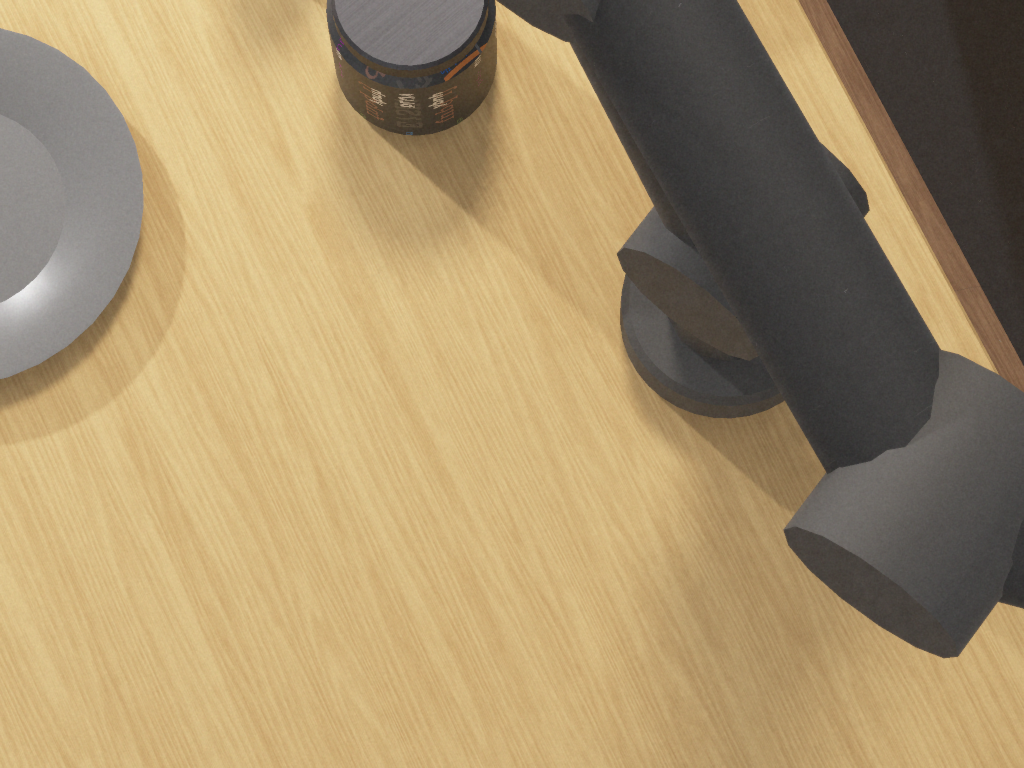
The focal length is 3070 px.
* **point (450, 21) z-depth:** 1.58m
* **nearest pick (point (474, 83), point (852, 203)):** point (852, 203)
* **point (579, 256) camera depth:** 1.66m
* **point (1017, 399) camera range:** 1.20m
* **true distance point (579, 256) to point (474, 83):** 0.11m
